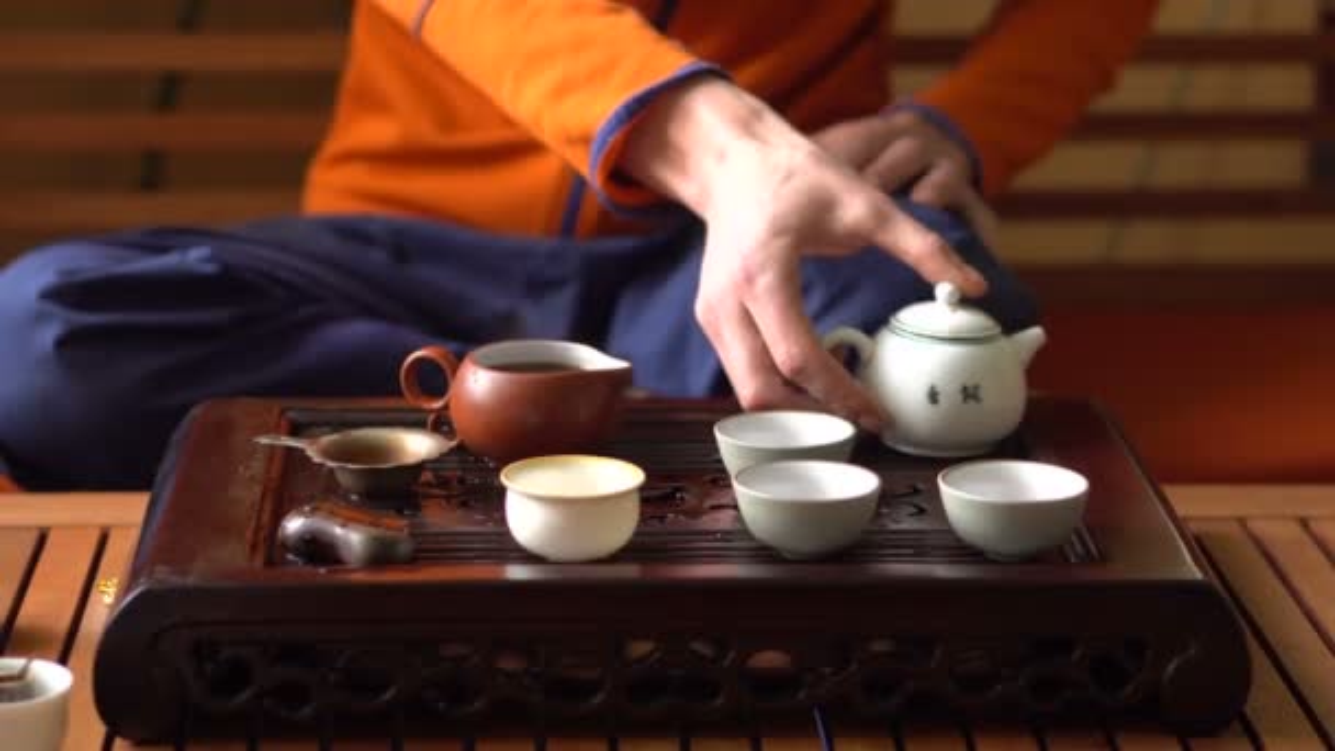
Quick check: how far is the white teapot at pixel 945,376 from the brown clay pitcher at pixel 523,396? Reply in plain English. Measured in 3D, the distance from the white teapot at pixel 945,376 to the brown clay pitcher at pixel 523,396 is 0.6 ft.
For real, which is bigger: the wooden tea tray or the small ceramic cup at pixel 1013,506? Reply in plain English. Of the wooden tea tray and the small ceramic cup at pixel 1013,506, the bigger one in real life is the wooden tea tray.
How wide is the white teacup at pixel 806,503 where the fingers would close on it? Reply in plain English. The width across the white teacup at pixel 806,503 works out to 0.2 ft.
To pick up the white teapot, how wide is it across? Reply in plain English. The white teapot is approximately 0.3 ft in width.
